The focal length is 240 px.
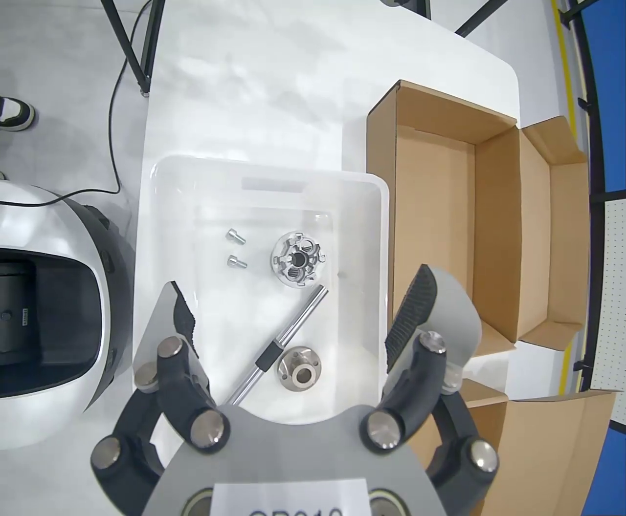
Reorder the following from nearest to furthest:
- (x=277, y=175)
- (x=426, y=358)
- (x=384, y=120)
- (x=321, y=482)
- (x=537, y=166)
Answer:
(x=321, y=482) < (x=426, y=358) < (x=277, y=175) < (x=384, y=120) < (x=537, y=166)

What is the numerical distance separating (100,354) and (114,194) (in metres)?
0.49

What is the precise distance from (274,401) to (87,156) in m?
0.91

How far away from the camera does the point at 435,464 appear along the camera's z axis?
68 mm

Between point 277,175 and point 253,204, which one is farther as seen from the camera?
point 253,204

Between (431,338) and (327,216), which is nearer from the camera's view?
(431,338)

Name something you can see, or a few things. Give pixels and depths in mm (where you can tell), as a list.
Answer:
- clear plastic tray [269,171]
- flanged bushing [298,370]: 282 mm
- long metal rod [288,336]: 285 mm
- round slotted hub [298,259]: 266 mm

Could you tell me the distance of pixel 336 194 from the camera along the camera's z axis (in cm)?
25.8

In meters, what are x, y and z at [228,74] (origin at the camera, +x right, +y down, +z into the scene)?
(-0.092, -0.214, 0.264)

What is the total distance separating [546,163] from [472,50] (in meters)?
0.24

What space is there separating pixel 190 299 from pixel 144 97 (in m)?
0.85

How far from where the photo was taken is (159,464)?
68mm

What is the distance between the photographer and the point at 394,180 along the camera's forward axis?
253 mm

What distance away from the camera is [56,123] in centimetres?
65.6

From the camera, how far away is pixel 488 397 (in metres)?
0.31

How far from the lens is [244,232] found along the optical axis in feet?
0.90

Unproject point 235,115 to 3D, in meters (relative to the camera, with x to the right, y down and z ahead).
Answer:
(-0.083, -0.165, 0.268)

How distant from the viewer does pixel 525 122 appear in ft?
4.02
